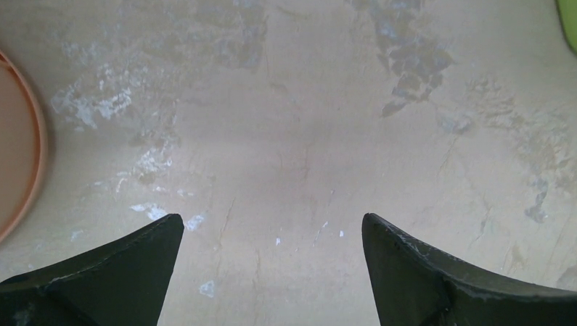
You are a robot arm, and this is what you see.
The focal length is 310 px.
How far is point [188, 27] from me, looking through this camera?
I'd say 31.1 centimetres.

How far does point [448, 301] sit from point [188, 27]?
That's roughly 32.3 centimetres.

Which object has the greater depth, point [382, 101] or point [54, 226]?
Looks like point [382, 101].

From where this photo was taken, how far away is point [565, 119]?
The depth is 41.3 centimetres.

